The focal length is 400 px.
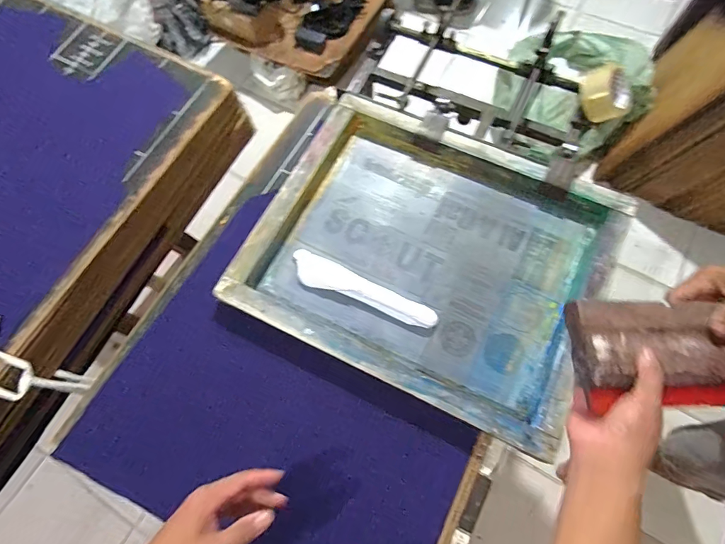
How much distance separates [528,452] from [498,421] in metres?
0.056

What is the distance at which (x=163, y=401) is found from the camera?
0.662 meters

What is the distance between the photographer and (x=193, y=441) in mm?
648

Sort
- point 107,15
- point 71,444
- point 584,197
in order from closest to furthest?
point 71,444
point 584,197
point 107,15

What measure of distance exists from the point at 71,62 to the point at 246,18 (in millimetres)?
1079

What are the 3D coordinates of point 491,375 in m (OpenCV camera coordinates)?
(0.211, 0.169, 0.653)

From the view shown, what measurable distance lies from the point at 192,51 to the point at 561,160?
1996 mm

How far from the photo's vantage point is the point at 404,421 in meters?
0.647

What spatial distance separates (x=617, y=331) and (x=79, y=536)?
1705 mm

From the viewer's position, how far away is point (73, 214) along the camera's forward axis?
971 mm

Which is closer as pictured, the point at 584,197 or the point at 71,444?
the point at 71,444

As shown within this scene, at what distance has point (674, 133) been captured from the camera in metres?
1.324

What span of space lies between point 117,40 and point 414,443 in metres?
0.958

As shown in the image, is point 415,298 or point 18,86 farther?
point 18,86

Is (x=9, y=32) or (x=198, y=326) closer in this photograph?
(x=198, y=326)

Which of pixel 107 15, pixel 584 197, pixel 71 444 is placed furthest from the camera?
pixel 107 15

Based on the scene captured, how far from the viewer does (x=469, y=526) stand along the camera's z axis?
587 mm

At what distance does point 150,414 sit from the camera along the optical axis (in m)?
0.653

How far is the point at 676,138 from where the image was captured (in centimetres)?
132.2

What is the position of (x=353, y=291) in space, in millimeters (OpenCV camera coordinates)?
(-15, 33, 689)

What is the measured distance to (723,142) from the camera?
1255 mm

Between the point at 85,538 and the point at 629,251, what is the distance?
88.54 inches

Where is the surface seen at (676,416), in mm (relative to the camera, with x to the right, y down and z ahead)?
(769, 353, 981)
